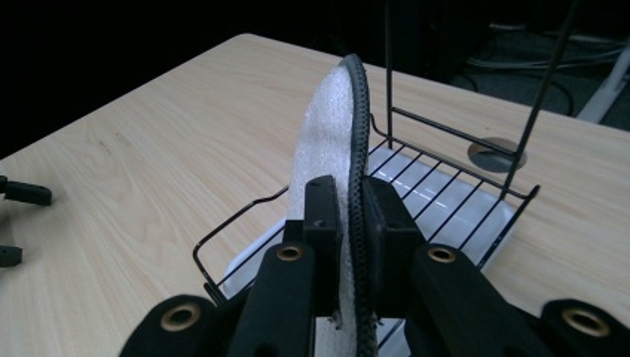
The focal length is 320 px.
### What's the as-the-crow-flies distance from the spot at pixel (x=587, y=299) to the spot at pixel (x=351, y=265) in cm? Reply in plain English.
Estimated: 20.8 centimeters.

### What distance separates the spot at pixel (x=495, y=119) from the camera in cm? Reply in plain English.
The camera is 33.0 centimeters from the spot at pixel (x=495, y=119).

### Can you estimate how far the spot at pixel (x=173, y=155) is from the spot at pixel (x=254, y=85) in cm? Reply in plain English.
Straight line: 16.1 centimeters.

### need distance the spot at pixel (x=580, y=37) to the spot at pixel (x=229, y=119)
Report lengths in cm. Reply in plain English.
179.8 centimeters or so.

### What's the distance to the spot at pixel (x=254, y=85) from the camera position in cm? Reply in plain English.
47.9 centimeters or so.

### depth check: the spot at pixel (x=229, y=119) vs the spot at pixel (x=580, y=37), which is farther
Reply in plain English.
The spot at pixel (x=580, y=37) is the more distant one.

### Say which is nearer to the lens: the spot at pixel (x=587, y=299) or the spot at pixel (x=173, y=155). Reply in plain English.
The spot at pixel (x=587, y=299) is the nearer one.

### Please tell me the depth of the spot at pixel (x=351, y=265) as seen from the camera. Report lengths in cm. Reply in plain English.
Maybe 8.3 centimeters.

